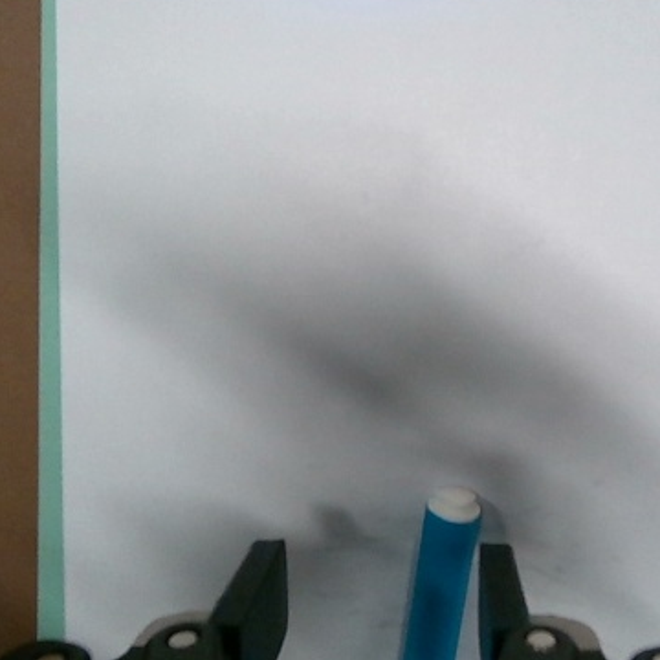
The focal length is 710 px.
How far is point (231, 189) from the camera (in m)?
0.20
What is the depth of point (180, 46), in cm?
19.4
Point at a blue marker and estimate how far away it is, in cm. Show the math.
Location: (451, 521)
Edge pixels: (408, 623), (459, 632)
Span in the image = sqrt((459 - 408)^2 + (632 - 623)^2) = 52 px
True span ≈ 1.5 cm
Distance from the camera = focal length * true span / span in the image = 710 * 1.5 / 52 = 20.5 cm
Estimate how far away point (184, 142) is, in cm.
19.7
